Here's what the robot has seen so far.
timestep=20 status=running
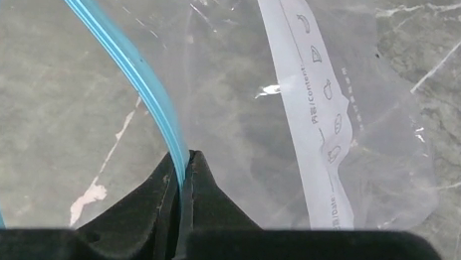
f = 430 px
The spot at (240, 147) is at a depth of 31.5 cm.
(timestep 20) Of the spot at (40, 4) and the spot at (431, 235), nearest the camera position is the spot at (40, 4).
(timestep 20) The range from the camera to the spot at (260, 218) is 31.7 cm.
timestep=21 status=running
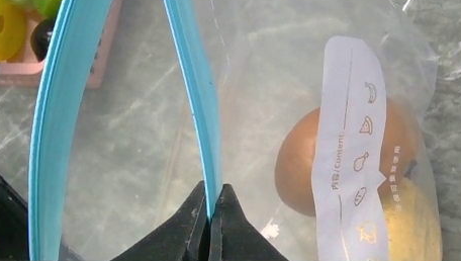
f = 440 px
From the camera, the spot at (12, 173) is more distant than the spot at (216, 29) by 7.9 cm.
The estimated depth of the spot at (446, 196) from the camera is 31.0 cm.
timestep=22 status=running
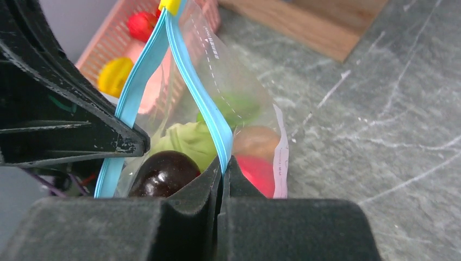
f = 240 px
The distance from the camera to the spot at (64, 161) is 15.2 cm.
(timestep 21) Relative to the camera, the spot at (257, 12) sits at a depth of 40.4 cm.
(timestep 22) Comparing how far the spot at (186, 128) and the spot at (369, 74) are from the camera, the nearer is the spot at (186, 128).
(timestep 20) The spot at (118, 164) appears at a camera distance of 29.4 cm.
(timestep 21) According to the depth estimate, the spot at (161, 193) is 40.4 cm from the camera.
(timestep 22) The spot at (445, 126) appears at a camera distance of 38.7 cm.
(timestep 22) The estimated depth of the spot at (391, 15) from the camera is 46.9 cm.
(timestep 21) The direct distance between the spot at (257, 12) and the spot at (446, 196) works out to 22.2 cm.
